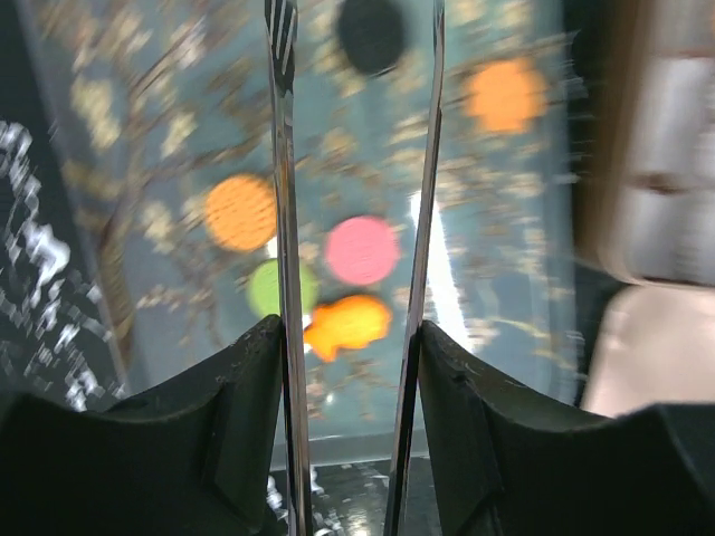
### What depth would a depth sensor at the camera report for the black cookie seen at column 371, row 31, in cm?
25.2cm

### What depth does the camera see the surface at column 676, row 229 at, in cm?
25.6cm

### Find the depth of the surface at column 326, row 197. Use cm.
28.2cm

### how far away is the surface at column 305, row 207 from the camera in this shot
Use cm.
28.3cm

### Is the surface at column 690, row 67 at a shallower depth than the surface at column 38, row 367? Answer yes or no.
yes

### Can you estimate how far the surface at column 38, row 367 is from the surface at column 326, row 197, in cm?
25.5cm

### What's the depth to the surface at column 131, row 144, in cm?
28.3cm

